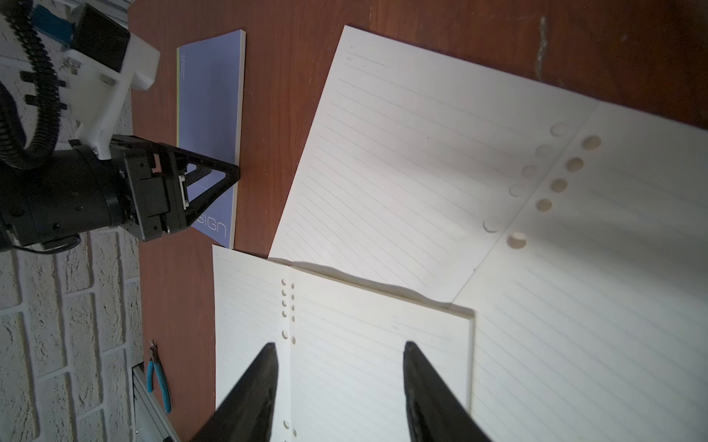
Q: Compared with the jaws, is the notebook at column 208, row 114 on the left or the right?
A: left
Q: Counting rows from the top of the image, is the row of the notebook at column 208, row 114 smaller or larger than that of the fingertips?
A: smaller
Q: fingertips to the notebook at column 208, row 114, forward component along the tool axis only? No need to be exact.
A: 246 millimetres
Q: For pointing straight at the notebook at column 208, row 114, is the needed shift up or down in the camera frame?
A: up
